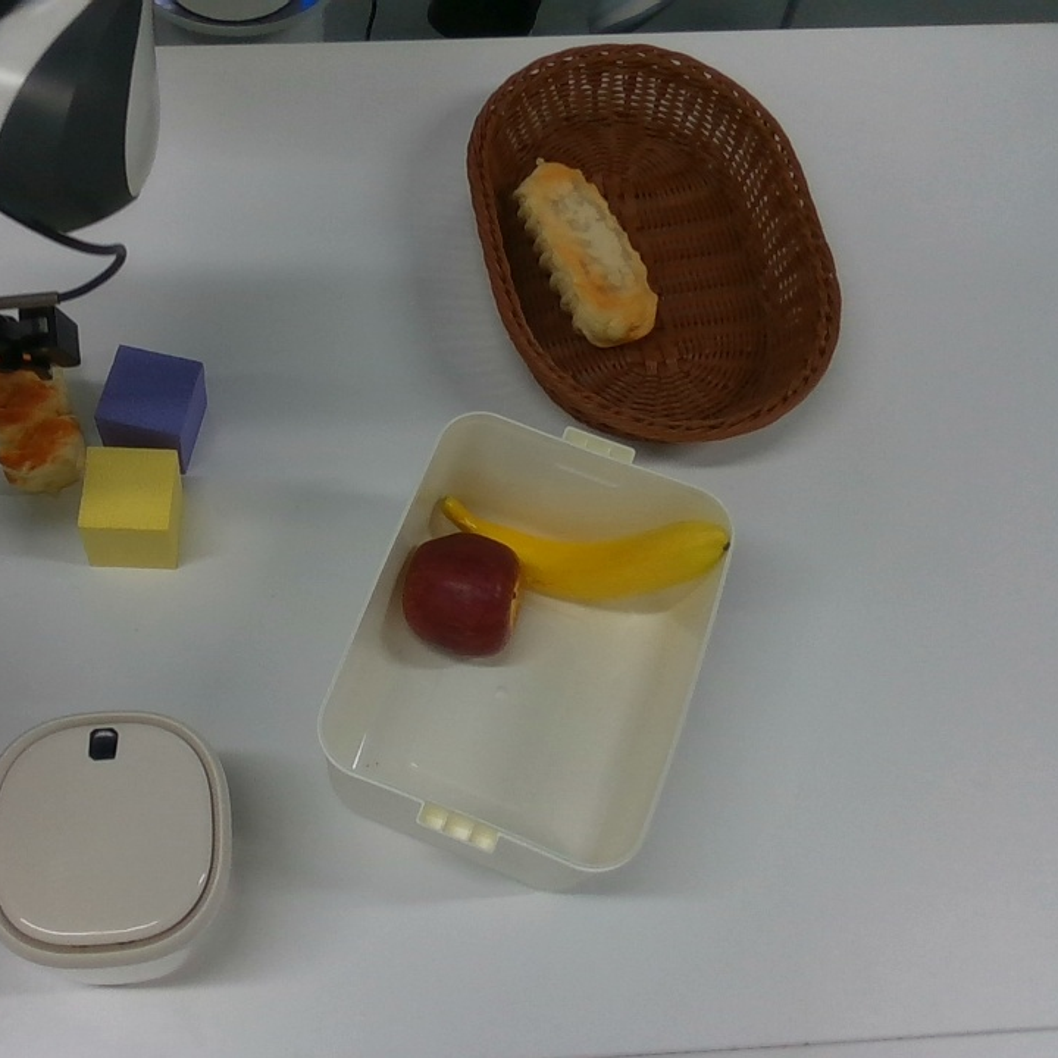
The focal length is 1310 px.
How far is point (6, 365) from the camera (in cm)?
80.1
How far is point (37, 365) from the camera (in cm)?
82.2
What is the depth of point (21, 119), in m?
0.567
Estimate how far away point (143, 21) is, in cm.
59.3
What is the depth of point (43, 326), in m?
0.773
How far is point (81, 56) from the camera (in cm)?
56.6
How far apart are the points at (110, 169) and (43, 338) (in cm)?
20.3
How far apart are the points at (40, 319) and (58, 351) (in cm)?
2.6
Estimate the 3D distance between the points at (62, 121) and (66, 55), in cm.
2.9
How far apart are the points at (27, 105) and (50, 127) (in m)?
0.014
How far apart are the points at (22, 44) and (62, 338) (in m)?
0.252
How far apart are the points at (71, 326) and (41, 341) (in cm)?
5.2
